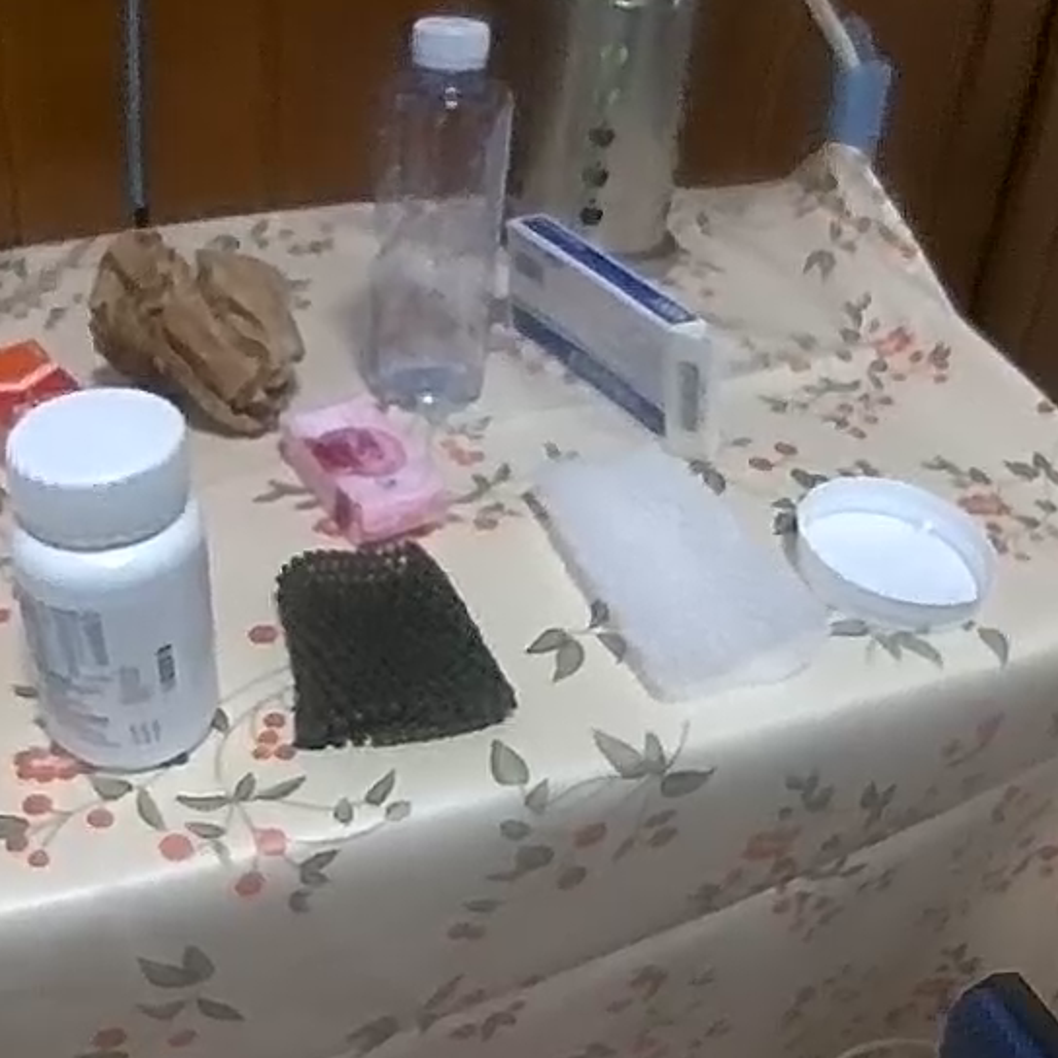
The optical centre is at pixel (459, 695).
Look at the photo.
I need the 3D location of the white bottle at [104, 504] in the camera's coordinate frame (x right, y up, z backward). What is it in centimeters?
-9.3, 4.3, -30.7
